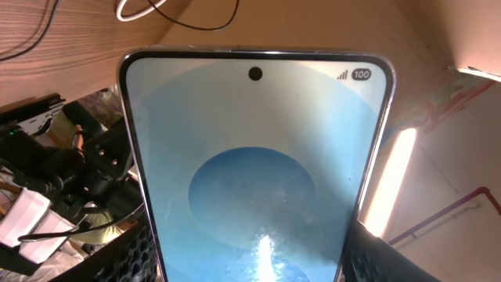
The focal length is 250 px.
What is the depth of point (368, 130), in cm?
6.6
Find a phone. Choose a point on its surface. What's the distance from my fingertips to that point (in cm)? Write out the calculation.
Where the fingertips would meet: at (248, 231), depth ≈ 9.5 cm
Phone: at (254, 124), depth ≈ 6.7 cm
Ahead = object depth − fingertip depth = 6.7 − 9.5 = -2.8 cm
Right of the fingertips ≈ 0.2 cm
Down from the fingertips ≈ -3.8 cm
Distance = √(ahead² + right² + down²) = √((-2.8)² + 0.2² + (-3.8)²) = 4.7 cm
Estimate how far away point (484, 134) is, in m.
2.299
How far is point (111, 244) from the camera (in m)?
0.069
